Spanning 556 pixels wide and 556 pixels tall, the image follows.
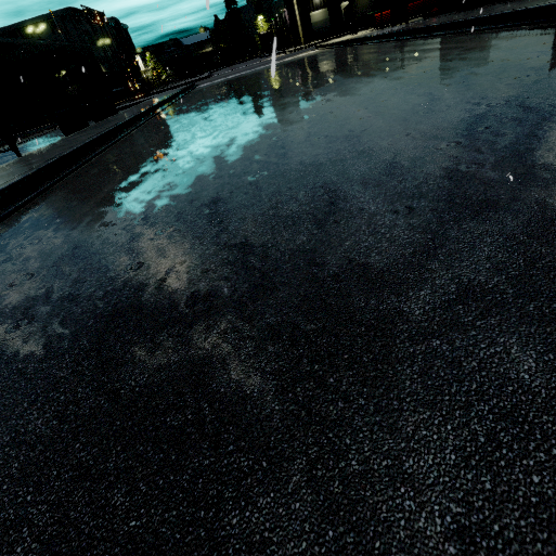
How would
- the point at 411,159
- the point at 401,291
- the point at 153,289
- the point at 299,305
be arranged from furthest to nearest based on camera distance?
1. the point at 411,159
2. the point at 153,289
3. the point at 299,305
4. the point at 401,291

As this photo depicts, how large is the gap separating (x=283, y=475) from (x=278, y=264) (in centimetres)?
125

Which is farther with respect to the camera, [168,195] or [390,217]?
[168,195]

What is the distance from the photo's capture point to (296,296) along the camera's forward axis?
175 cm

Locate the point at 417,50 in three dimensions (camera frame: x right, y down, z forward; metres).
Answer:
(3.90, -6.28, 9.78)

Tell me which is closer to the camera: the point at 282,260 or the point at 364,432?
the point at 364,432

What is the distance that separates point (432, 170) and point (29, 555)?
295 cm

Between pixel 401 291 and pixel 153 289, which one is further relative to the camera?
pixel 153 289

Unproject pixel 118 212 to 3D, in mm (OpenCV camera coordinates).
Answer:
(-1741, -703, 4007)

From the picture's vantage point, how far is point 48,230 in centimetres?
420

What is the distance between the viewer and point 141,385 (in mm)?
1529

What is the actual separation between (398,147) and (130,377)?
2958mm

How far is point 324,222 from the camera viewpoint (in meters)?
2.36

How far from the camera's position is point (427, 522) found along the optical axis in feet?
2.61

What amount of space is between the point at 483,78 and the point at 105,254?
17.1 feet

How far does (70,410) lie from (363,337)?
4.23 feet

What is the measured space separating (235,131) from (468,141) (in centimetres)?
453

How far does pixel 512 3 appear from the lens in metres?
11.4

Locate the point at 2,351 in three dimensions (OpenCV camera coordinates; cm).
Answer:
(-161, 44, 213)

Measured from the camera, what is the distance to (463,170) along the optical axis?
96.1 inches

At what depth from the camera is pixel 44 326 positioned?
2.24 meters

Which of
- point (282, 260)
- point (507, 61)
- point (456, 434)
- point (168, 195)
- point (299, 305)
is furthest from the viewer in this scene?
point (507, 61)

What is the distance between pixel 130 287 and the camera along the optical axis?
7.75 ft
